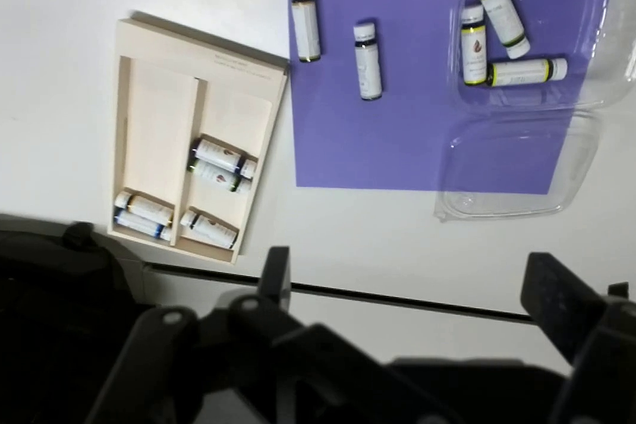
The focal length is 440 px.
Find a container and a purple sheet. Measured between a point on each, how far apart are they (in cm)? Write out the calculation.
Container: pixel (524, 138), depth ≈ 52.4 cm
Purple sheet: pixel (371, 143), depth ≈ 53.6 cm
Difference across the image ≈ 18.3 cm
Depth difference = 53.6 − 52.4 = 1.2 cm
Straight-line distance = √(difference across the image² + depth difference²) = √(18.3² + 1.2²) = 18.3 cm
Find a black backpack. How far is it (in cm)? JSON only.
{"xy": [43, 311], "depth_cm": 57.4}
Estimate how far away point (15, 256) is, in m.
0.58
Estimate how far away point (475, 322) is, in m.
0.69
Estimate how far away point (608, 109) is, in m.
0.50
